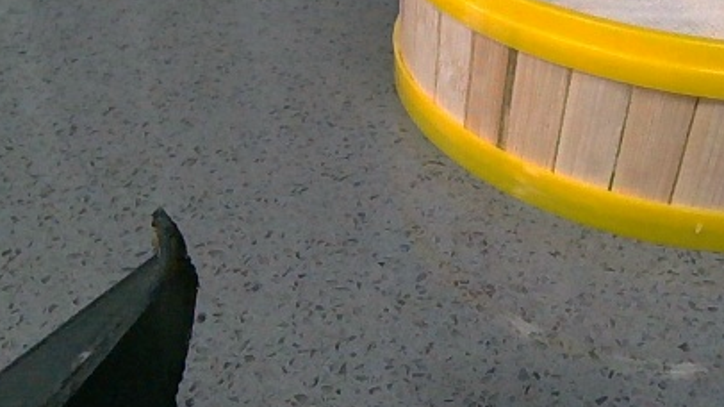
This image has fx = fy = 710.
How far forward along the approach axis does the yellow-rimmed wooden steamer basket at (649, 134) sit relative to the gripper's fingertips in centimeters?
9.4 cm
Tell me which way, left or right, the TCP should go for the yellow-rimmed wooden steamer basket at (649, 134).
right
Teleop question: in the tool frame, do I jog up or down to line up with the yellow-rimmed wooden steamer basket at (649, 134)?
down
